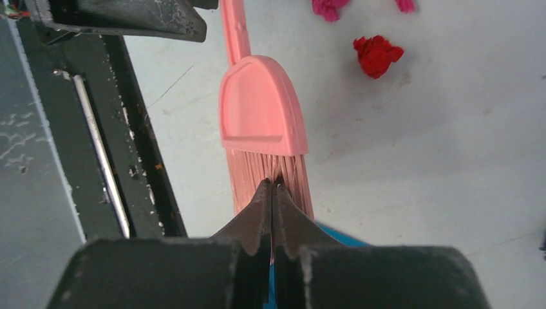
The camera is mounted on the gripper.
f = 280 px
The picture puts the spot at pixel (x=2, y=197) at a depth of 392 millimeters.
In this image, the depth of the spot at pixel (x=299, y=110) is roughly 125 millimeters.
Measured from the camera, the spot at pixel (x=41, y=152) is 362 millimeters away.
